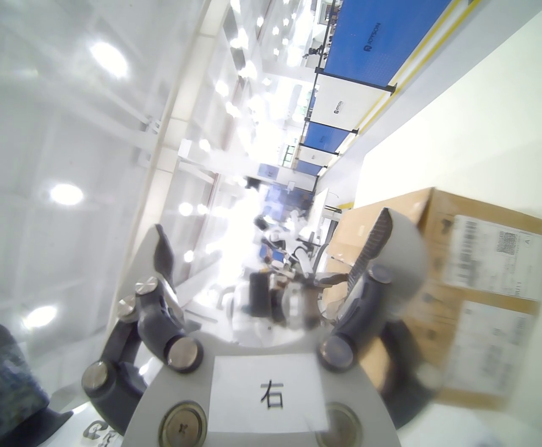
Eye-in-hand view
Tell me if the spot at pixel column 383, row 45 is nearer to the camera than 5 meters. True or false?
true
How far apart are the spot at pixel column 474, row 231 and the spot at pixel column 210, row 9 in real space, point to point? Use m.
~7.25 meters
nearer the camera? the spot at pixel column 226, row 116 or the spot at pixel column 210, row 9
the spot at pixel column 210, row 9
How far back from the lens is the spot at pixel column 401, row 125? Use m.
~2.39 meters
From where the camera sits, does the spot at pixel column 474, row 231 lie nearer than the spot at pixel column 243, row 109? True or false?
true
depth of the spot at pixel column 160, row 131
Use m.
~5.02 meters
